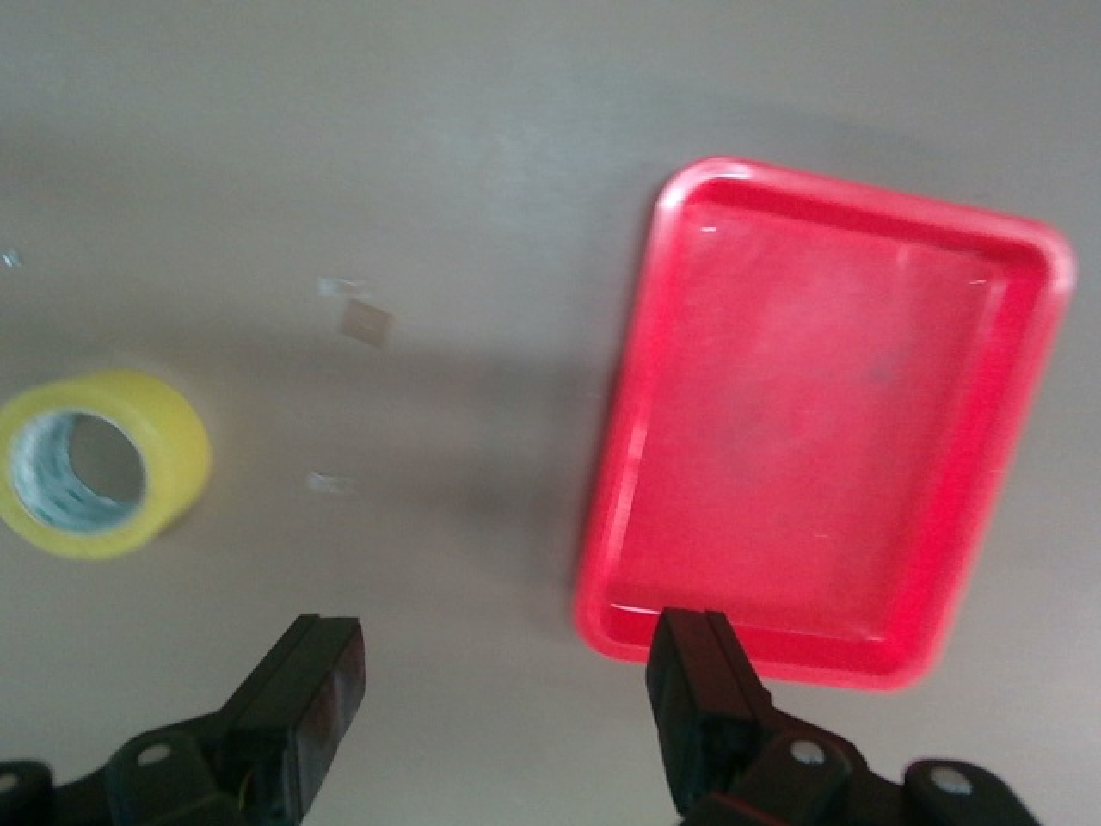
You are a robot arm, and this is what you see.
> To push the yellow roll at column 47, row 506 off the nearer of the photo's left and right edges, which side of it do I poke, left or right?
right
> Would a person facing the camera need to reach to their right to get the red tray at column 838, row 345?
no
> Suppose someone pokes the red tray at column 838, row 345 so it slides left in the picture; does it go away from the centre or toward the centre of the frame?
toward the centre
